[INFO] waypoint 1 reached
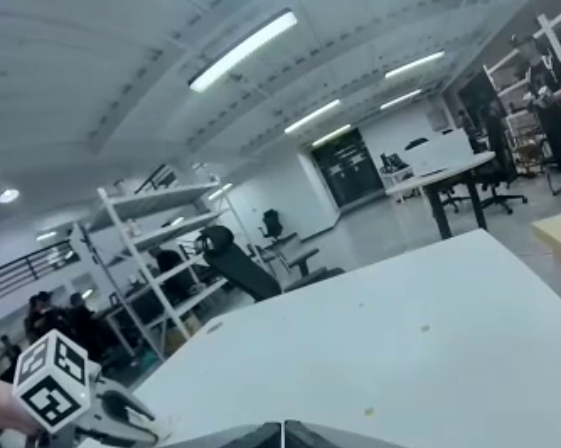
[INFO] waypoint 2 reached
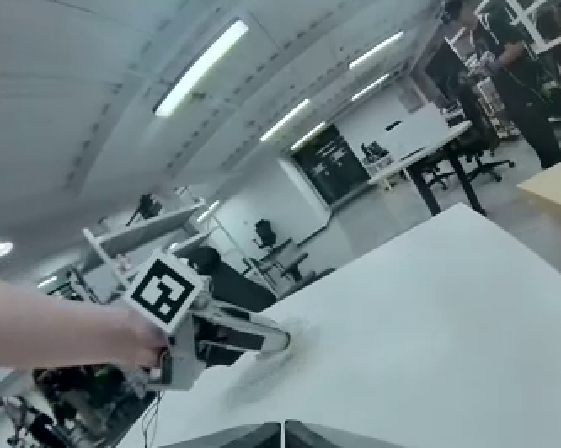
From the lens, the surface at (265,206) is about 5.94 metres away.
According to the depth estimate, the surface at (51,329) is 0.21 metres from the camera.
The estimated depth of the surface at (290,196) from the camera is 5.88 metres.
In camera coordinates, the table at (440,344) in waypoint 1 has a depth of 0.22 metres.
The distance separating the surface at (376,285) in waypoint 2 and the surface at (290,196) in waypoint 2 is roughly 5.58 metres.
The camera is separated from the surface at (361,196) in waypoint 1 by 5.85 metres.
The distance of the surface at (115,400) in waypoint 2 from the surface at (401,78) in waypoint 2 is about 8.44 metres.
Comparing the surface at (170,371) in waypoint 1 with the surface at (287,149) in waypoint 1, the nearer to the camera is the surface at (170,371) in waypoint 1.
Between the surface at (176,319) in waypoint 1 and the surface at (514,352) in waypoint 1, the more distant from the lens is the surface at (176,319) in waypoint 1.
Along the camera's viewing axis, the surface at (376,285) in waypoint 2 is 0.35 metres out.
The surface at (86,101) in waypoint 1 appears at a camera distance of 2.23 metres.
